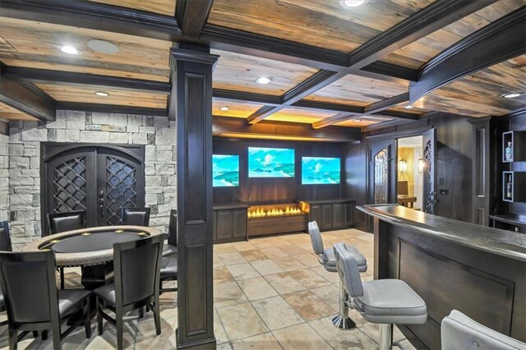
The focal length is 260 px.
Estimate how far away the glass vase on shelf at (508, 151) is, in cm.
383.8
